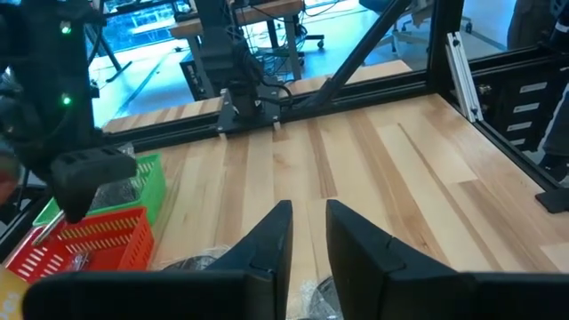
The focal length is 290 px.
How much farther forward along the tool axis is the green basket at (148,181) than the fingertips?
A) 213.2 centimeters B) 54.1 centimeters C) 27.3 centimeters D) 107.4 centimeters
C
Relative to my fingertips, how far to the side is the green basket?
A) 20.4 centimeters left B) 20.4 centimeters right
A
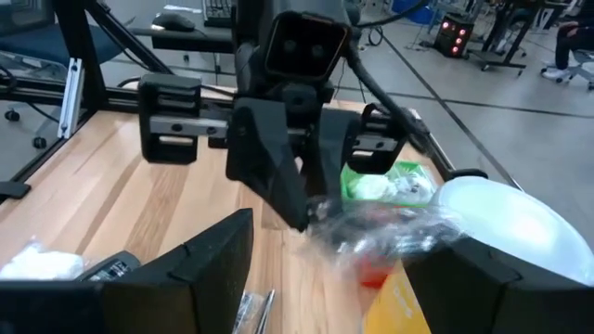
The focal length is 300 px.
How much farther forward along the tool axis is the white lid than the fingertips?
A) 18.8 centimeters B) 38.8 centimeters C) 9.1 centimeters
C
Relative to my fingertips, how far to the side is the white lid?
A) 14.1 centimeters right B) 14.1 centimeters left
A
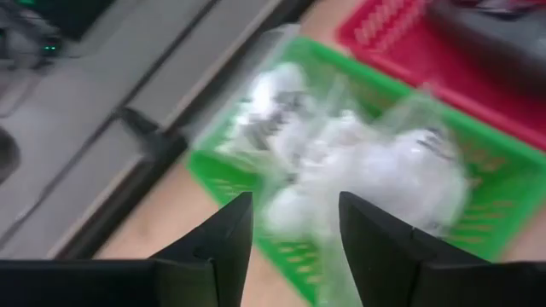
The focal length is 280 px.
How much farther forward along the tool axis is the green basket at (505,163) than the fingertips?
1.9 centimeters
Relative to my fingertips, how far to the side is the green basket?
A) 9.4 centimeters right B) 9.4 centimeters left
A
